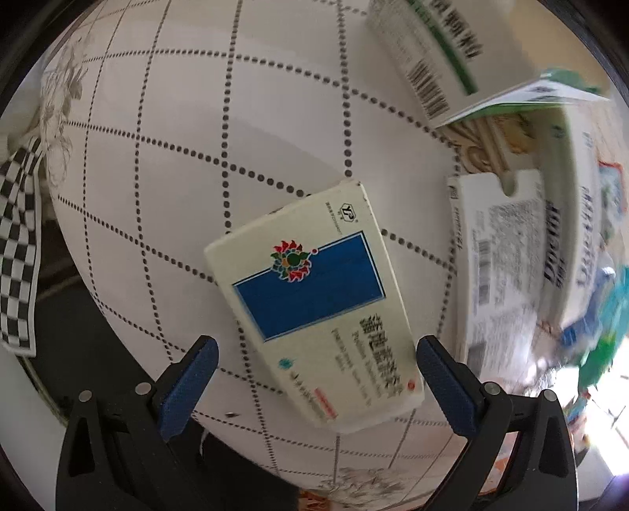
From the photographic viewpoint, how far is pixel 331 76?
0.088m

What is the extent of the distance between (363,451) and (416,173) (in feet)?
0.693

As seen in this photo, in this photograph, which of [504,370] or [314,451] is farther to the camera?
[314,451]

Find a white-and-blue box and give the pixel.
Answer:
(315, 299)

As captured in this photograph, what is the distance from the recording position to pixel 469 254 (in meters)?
0.107

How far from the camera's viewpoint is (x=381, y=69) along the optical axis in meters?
0.085

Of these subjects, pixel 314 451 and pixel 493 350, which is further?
pixel 314 451

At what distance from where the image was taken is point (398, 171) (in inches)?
4.00

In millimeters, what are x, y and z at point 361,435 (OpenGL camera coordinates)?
(35, -129, -150)

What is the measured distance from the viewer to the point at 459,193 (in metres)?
0.098

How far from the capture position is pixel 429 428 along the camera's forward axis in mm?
151

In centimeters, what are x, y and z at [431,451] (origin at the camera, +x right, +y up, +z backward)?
(11.5, -18.6, -16.8)

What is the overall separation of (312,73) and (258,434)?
0.237m

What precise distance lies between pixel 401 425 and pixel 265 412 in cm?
10.3

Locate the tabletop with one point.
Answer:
(165, 165)

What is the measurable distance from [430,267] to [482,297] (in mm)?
40

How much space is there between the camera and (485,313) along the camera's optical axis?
0.117 meters

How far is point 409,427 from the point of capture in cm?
14.9
